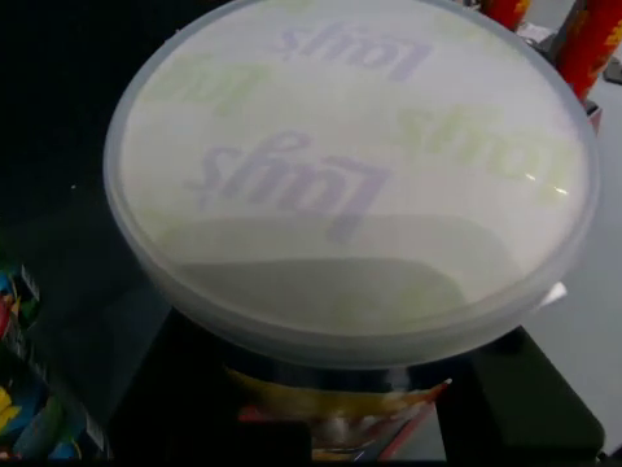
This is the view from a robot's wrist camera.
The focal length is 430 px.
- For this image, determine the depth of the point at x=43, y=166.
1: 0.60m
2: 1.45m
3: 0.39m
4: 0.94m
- 3: 0.39m
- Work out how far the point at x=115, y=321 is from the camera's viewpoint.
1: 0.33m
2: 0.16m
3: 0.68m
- 1: 0.33m
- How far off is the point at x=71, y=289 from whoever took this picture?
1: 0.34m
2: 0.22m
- 1: 0.34m
